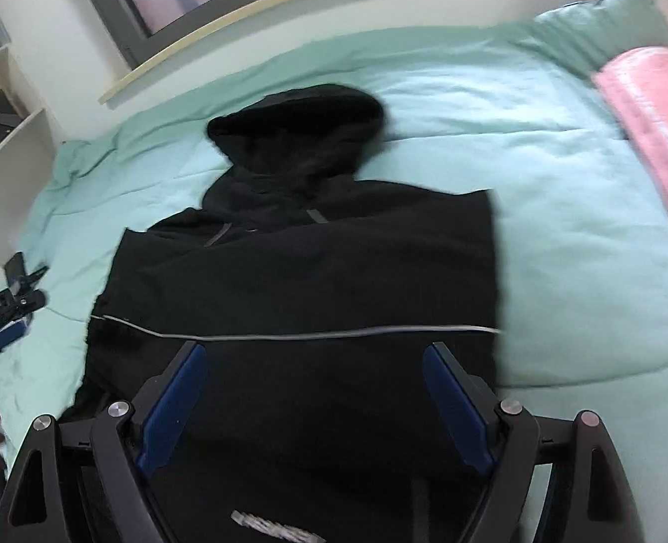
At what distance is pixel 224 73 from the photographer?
0.632 meters

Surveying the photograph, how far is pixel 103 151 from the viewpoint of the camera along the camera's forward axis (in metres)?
0.722

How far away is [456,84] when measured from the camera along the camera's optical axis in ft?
1.399

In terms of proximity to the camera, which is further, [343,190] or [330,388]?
[343,190]

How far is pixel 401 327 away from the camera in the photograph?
0.777 ft

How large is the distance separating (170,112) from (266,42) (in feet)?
1.063

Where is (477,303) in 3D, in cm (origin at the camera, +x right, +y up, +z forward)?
(11.5, -2.7, 22.5)

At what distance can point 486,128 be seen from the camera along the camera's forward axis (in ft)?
1.189

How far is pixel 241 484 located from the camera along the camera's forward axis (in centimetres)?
19.0

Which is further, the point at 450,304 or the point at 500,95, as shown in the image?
the point at 500,95

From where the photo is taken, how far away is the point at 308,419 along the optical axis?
0.205 metres

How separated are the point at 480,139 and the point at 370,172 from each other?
0.165 metres

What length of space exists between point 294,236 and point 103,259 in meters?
0.425

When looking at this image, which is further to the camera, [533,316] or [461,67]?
[461,67]

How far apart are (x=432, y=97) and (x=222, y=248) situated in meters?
0.405

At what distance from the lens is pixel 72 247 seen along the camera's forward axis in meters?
0.555

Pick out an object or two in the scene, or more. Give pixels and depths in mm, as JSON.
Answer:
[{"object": "mint-green bed", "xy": [544, 139], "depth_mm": 321}, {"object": "black hooded jacket", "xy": [309, 279], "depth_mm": 293}]

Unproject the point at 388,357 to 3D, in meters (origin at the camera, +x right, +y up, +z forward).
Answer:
(0.042, -0.066, 0.224)
